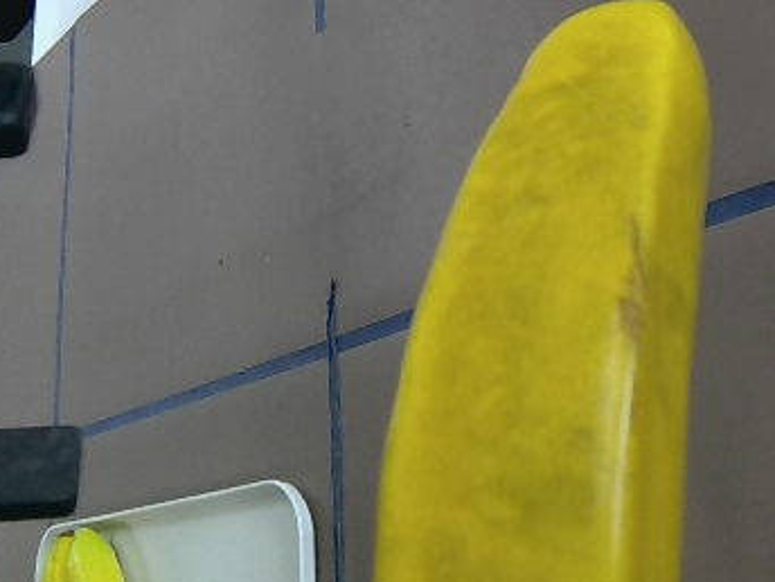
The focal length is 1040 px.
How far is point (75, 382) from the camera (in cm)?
87.4
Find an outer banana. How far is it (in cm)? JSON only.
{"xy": [528, 558], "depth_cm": 11.5}
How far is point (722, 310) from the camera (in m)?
0.410
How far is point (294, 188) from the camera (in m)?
0.662
